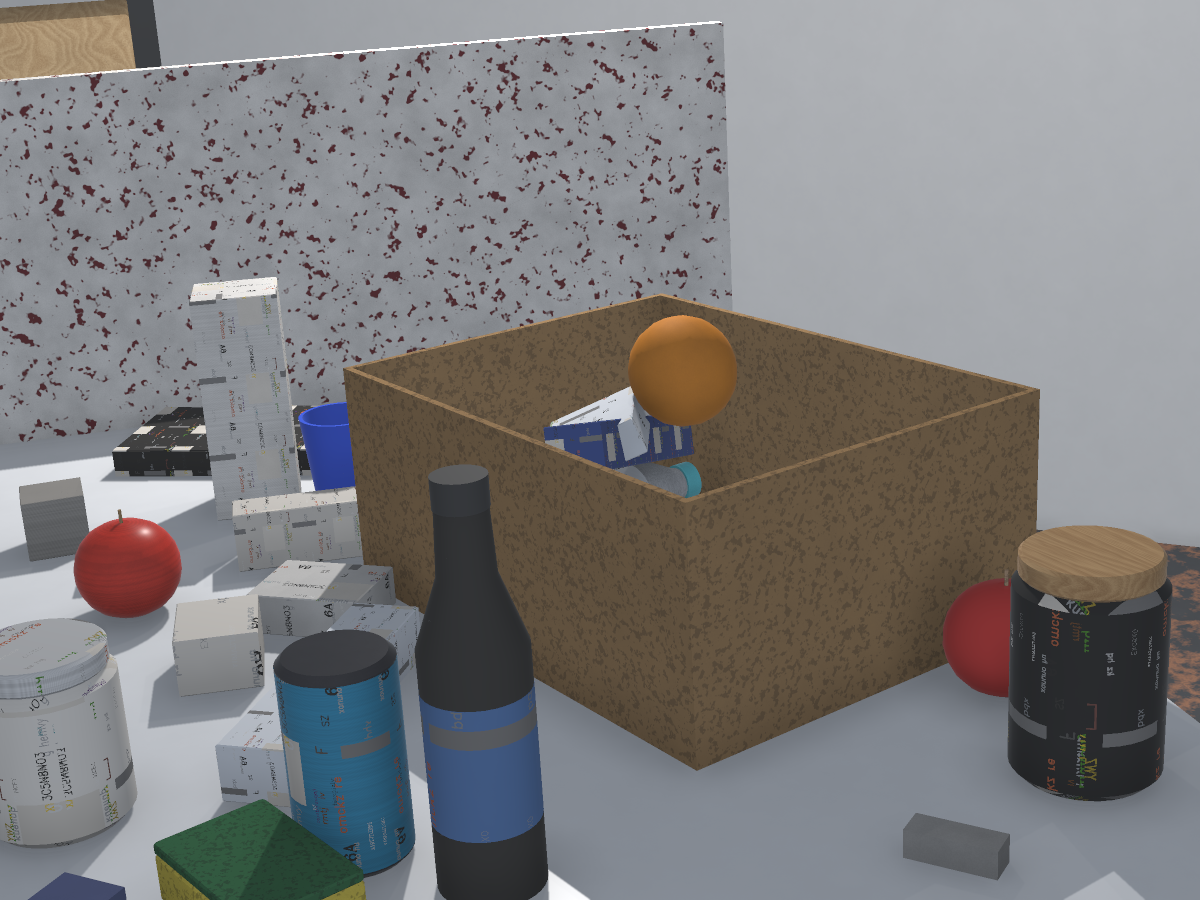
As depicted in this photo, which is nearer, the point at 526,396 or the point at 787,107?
the point at 526,396

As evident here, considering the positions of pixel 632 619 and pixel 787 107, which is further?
pixel 787 107

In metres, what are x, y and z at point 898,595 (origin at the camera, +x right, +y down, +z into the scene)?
(0.190, 0.092, 1.128)

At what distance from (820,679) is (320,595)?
37.5 centimetres

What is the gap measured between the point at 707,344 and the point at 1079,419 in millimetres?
2550

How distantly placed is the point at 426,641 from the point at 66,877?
0.222 metres

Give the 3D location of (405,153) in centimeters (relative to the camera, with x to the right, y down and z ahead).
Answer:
(-19.3, -29.5, 176.4)

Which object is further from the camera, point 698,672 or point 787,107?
point 787,107

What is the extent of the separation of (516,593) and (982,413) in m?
0.326

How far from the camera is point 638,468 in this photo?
140.7 cm

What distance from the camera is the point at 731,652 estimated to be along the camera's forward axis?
1050 millimetres

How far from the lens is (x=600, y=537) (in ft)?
3.544

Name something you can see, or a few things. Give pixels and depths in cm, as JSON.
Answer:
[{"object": "box", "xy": [318, 594], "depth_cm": 126.5}, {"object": "block", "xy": [53, 518], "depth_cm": 143.7}]

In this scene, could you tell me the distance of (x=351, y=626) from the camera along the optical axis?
3.905ft

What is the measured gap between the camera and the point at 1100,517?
3.709 m

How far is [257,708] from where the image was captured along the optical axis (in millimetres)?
1082

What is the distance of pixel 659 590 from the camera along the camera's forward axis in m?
1.042

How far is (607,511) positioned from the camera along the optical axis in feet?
3.501
